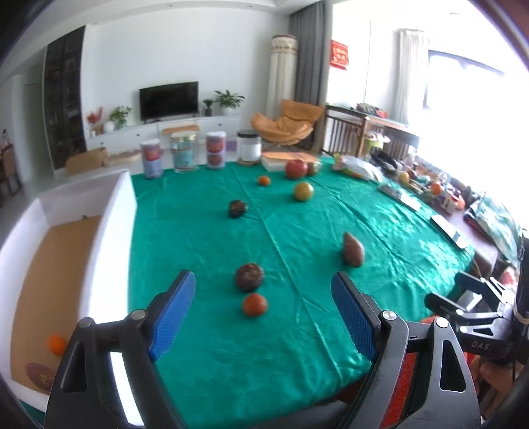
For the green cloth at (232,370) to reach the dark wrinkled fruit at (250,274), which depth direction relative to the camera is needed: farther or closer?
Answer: farther
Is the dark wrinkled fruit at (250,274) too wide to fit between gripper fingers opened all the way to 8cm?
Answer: No
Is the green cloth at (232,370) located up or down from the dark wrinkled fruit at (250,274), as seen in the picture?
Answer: down
